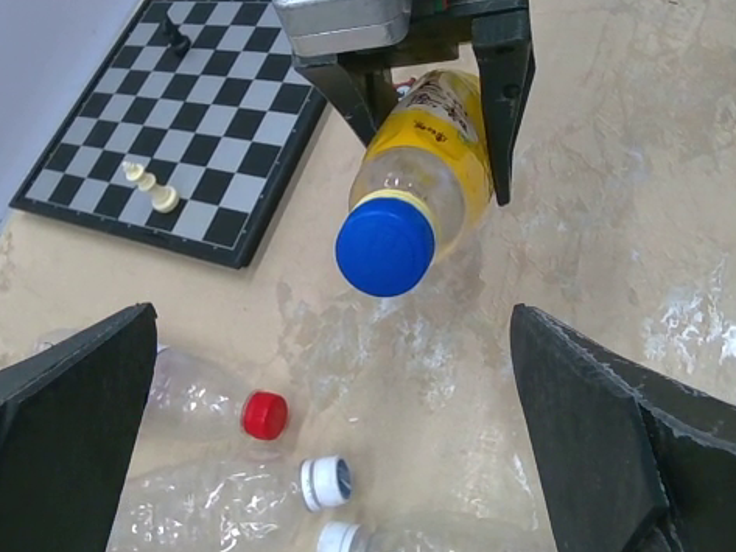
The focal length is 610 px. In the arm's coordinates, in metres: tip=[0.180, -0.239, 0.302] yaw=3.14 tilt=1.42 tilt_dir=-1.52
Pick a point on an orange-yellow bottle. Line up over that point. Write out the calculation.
Orange-yellow bottle: pixel (422, 188)
Where the gripper would land: (509, 493)
Gap right in the picture ≈ 0.015 m, after correcting for the viewing angle (in raw pixels, the point is left of the landing spot)
Gap up in the picture ≈ 0.066 m
Picture right, in the arm's axes = (cos(yaw), sin(yaw)) = (cos(3.14), sin(3.14)) = (-1.000, 0.002)
Picture up, in the arm's axes = (-sin(yaw), cos(yaw)) = (-0.002, -1.000)
Move = gap right * picture right + gap up * picture up = 0.015 * (-1.000, 0.002) + 0.066 * (-0.002, -1.000) = (-0.015, -0.066) m
New position = tip + move = (0.180, -0.239) + (-0.015, -0.066) = (0.165, -0.305) m
Distance to move = sqrt((-0.015)^2 + (-0.066)^2) = 0.068 m
Lined up before the move (within 0.02 m)? 0.068 >= 0.02, so no
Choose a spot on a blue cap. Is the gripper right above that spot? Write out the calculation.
Blue cap: pixel (383, 251)
Where the gripper would land: (509, 493)
Gap right in the picture ≈ 0.004 m
Gap up in the picture ≈ 0.037 m
Picture right, in the arm's axes = (cos(yaw), sin(yaw)) = (cos(3.14), sin(3.14)) = (-1.000, 0.002)
Picture up, in the arm's axes = (-sin(yaw), cos(yaw)) = (-0.002, -1.000)
Move = gap right * picture right + gap up * picture up = 0.004 * (-1.000, 0.002) + 0.037 * (-0.002, -1.000) = (-0.004, -0.037) m
New position = tip + move = (0.180, -0.239) + (-0.004, -0.037) = (0.176, -0.276) m
Distance to move = sqrt((-0.004)^2 + (-0.037)^2) = 0.037 m
Lined up (within 0.02 m)? 0.037 >= 0.02, so no
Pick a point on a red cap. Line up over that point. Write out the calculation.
Red cap: pixel (266, 409)
Where the gripper would land: (509, 493)
Gap right in the picture ≈ -0.149 m
Gap up in the picture ≈ 0.055 m
Picture right, in the arm's axes = (cos(yaw), sin(yaw)) = (cos(3.14), sin(3.14)) = (-1.000, 0.002)
Picture up, in the arm's axes = (-sin(yaw), cos(yaw)) = (-0.002, -1.000)
Move = gap right * picture right + gap up * picture up = -0.149 * (-1.000, 0.002) + 0.055 * (-0.002, -1.000) = (0.149, -0.055) m
New position = tip + move = (0.180, -0.239) + (0.149, -0.055) = (0.329, -0.294) m
Distance to move = sqrt(0.149^2 + (-0.055)^2) = 0.159 m
Lined up before the move (within 0.02 m)? 0.159 >= 0.02, so no
